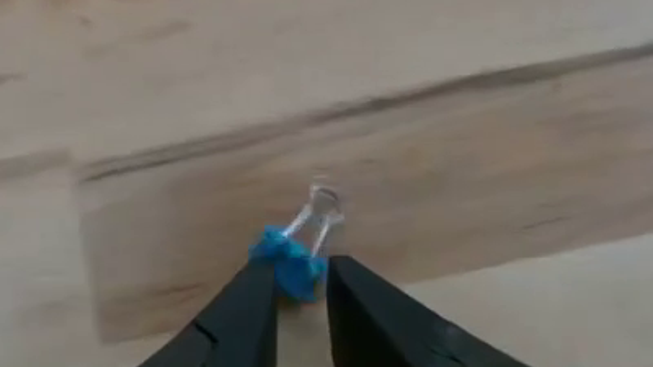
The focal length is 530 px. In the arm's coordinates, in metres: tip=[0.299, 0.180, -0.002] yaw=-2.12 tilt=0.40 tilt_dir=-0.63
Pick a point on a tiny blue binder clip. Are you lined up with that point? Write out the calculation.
Tiny blue binder clip: at (291, 260)
Going straight down, the gripper lands at: (307, 275)
Error right in the picture ≈ -0.003 m
Error up in the picture ≈ 0.003 m
Picture right, in the arm's axes = (cos(yaw), sin(yaw)) = (cos(-2.12), sin(-2.12)) = (-0.522, -0.853)
Picture up, in the arm's axes = (-sin(yaw), cos(yaw)) = (0.853, -0.522)
Move = error right × picture right + error up × picture up = -0.003 × (-0.522, -0.853) + 0.003 × (0.853, -0.522) = (0.004, 0.001) m
New position = tip + move = (0.299, 0.180) + (0.004, 0.001) = (0.303, 0.181) m
Distance to move = √(0.004² + 0.001²) = 0.004 m
Lined up (within 0.02 m)? 0.004 < 0.02, so yes
